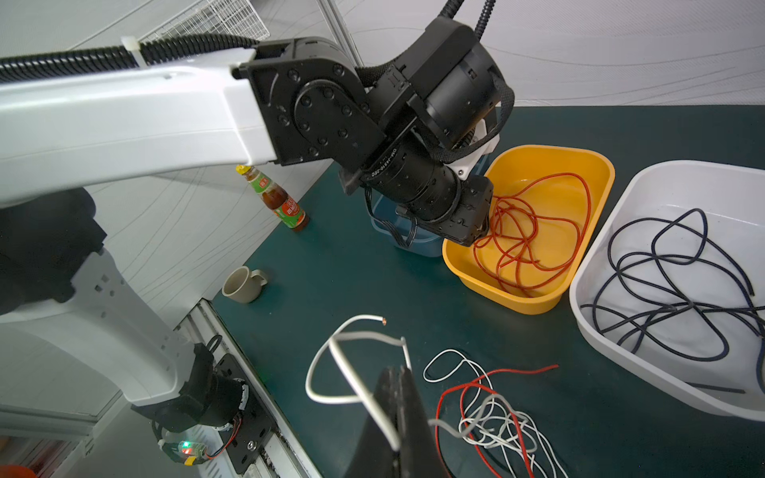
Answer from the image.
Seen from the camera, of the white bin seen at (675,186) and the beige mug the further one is the beige mug.
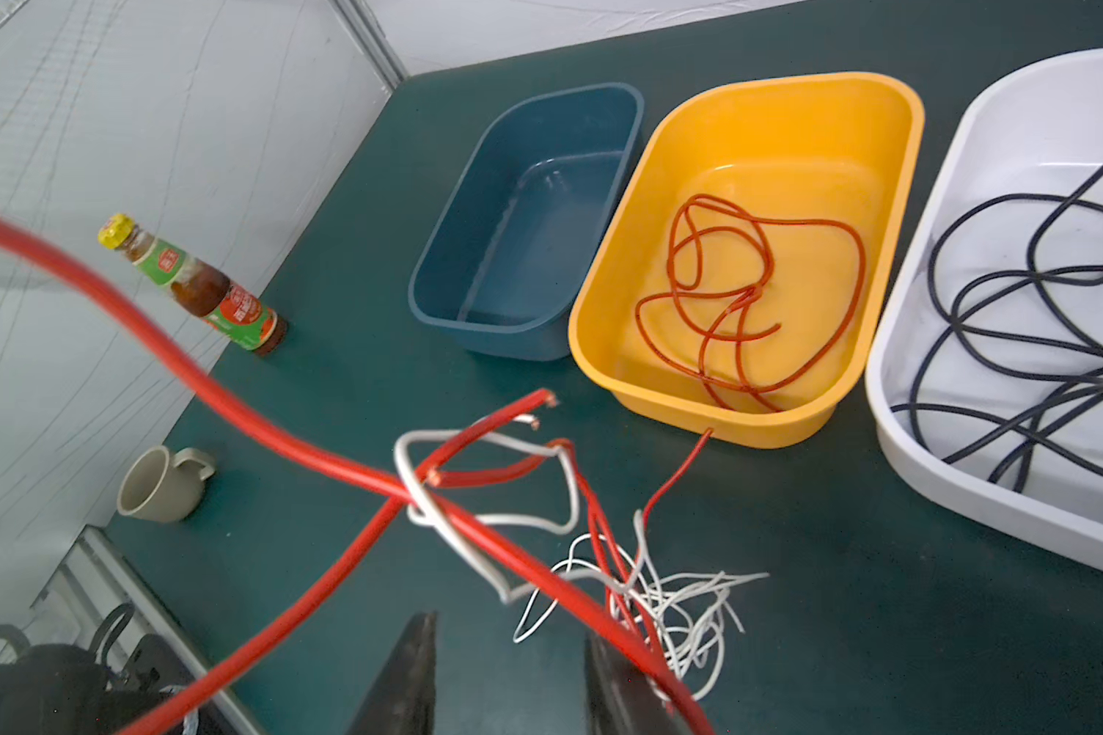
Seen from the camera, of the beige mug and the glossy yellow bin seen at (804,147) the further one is the beige mug.
